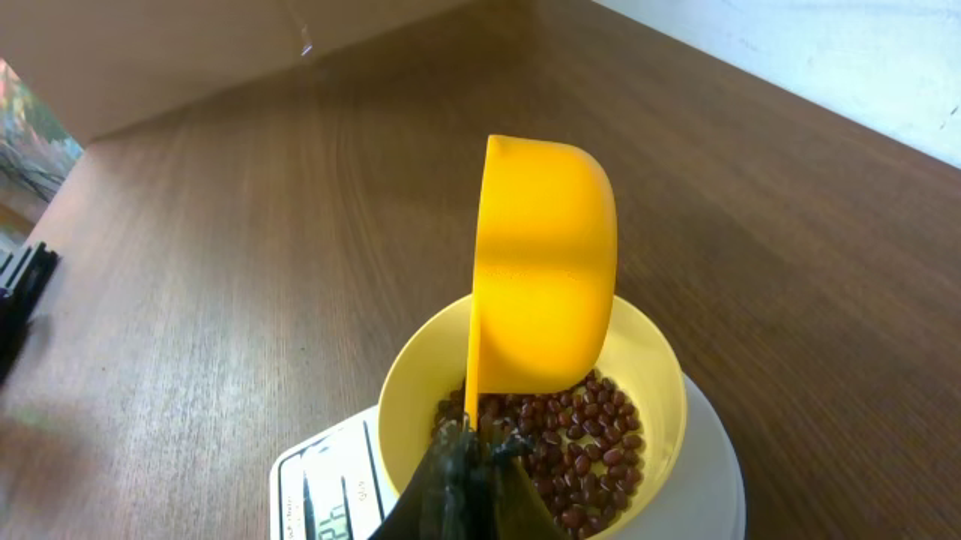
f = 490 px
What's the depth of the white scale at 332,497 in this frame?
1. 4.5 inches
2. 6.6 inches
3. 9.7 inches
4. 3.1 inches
3. 9.7 inches
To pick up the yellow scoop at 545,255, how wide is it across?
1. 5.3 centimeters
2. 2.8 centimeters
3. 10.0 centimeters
2. 2.8 centimeters
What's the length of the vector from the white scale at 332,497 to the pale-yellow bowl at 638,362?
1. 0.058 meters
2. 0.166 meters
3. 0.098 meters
2. 0.166 meters
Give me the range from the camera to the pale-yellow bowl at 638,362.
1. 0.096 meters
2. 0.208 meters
2. 0.208 meters
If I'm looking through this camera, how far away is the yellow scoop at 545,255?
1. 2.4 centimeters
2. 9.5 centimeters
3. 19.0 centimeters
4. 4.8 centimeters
2. 9.5 centimeters
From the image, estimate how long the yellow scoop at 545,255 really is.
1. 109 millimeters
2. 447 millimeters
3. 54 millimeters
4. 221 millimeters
3. 54 millimeters
